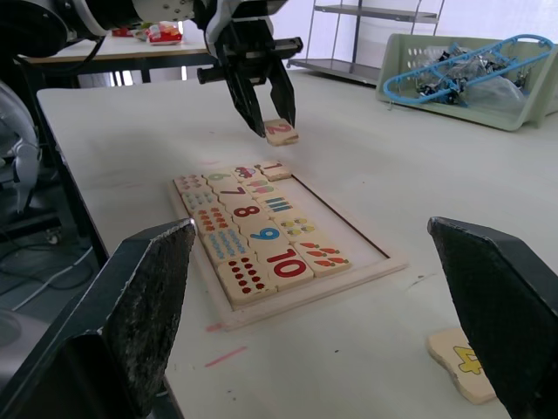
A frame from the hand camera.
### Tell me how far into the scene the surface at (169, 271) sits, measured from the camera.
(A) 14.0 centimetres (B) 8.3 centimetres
(B) 8.3 centimetres

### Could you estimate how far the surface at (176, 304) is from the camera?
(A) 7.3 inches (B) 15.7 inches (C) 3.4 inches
(C) 3.4 inches

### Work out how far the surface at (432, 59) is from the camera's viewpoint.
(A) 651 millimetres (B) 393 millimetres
(A) 651 millimetres

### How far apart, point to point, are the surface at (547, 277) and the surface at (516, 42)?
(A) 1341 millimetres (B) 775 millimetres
(B) 775 millimetres

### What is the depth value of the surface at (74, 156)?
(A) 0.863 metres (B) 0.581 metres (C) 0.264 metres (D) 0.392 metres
(D) 0.392 metres

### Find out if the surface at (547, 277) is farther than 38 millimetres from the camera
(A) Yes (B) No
(A) Yes

